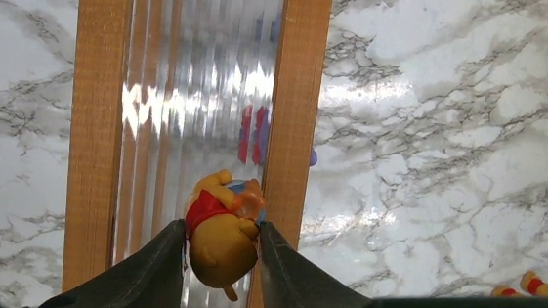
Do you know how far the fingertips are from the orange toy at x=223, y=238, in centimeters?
About 1.6 centimeters from the orange toy at x=223, y=238.
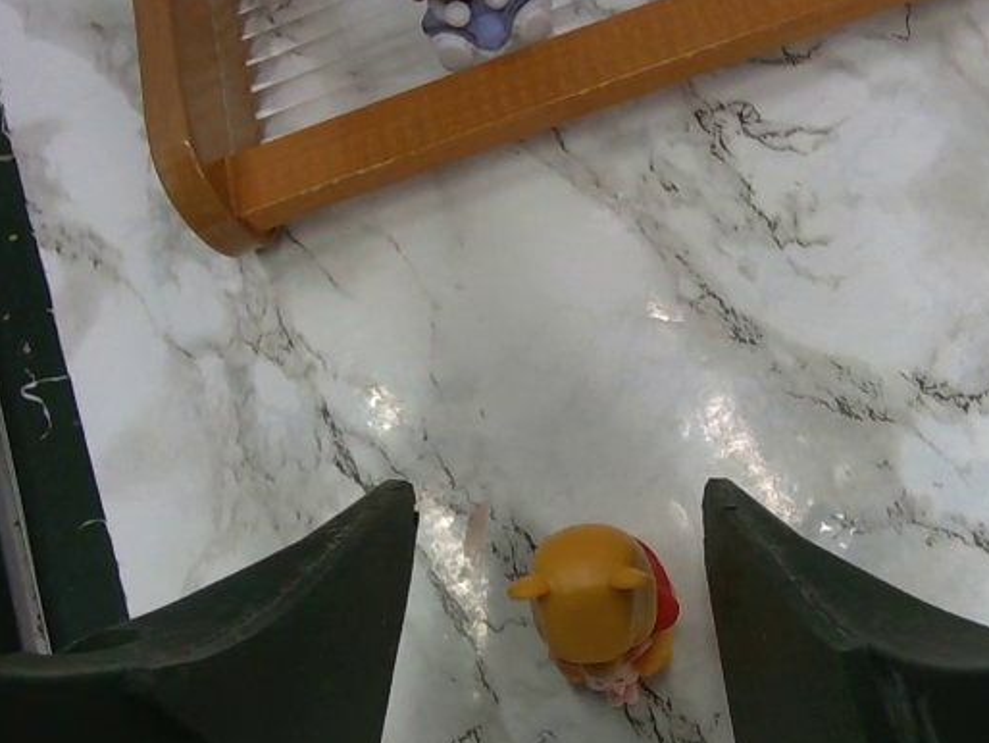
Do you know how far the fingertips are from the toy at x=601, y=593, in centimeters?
About 2.6 centimeters from the toy at x=601, y=593.
